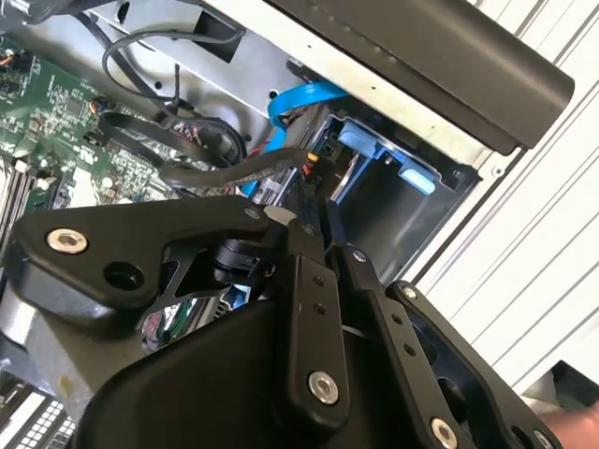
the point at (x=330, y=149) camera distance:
17 centimeters
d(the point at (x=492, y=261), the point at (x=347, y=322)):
29 centimeters
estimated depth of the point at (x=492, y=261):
35 centimeters
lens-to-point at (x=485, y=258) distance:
35 centimeters
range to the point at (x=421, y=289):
36 centimeters
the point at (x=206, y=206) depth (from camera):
10 centimeters
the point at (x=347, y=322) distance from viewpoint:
11 centimeters
